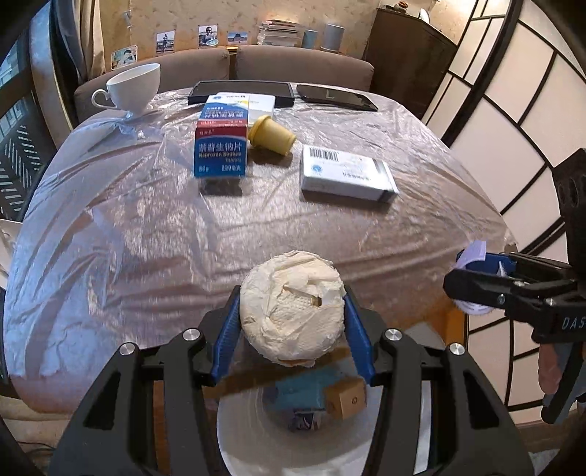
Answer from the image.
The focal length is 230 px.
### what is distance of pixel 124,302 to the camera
Approx. 11.7 cm.

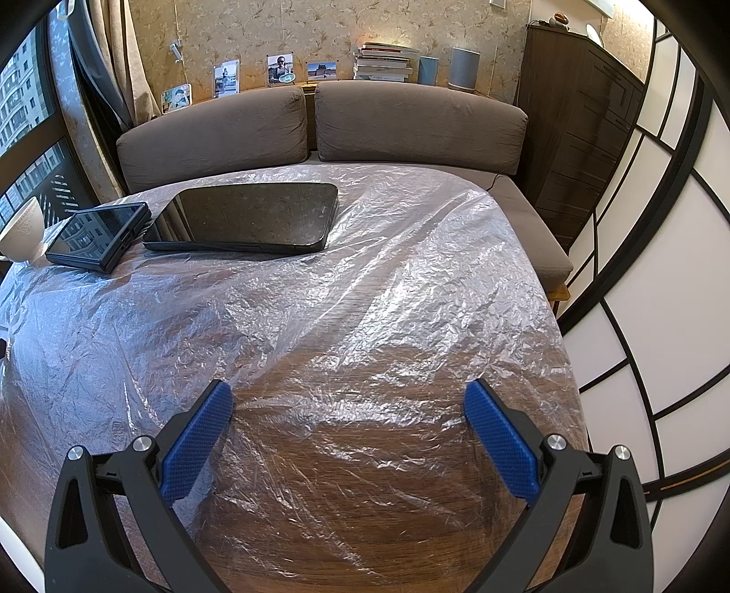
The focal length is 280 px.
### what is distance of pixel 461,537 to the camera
Approx. 7.0 cm.

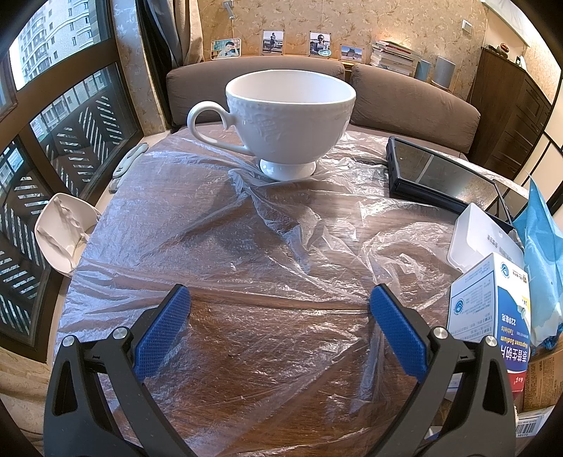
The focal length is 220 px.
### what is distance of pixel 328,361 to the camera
Approx. 9.0 cm.

